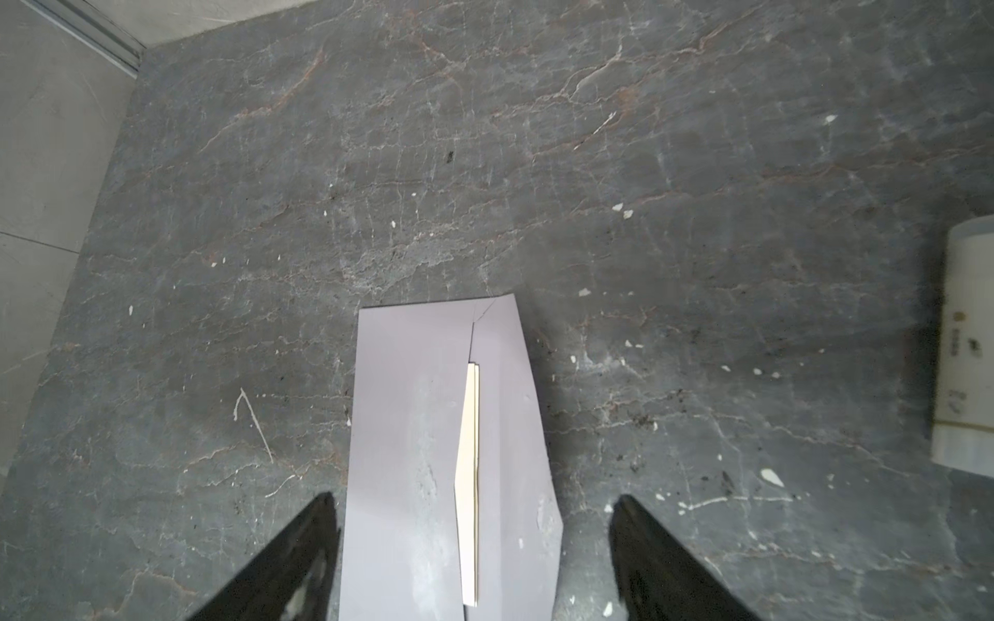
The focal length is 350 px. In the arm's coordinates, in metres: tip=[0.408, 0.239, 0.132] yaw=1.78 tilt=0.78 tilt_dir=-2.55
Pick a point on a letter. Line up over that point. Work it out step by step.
Letter: at (469, 457)
Spot straight below the gripper: (542, 451)
Offset right in the picture: about -0.046 m
Offset up in the picture: about -0.005 m
Picture right, in the arm's axes = (cos(yaw), sin(yaw)) = (cos(1.78), sin(1.78)) = (-0.208, 0.978)
Picture up, in the arm's axes = (-sin(yaw), cos(yaw)) = (-0.978, -0.208)
Move = offset right * picture right + offset up * picture up = -0.046 * (-0.208, 0.978) + (-0.005) * (-0.978, -0.208) = (0.014, -0.044) m
New position = tip + move = (0.408, 0.239) + (0.014, -0.044) = (0.422, 0.195) m
Length of the move = sqrt(0.014^2 + (-0.044)^2) = 0.046 m
Already lined up (within 0.02 m)? 0.046 >= 0.02, so no
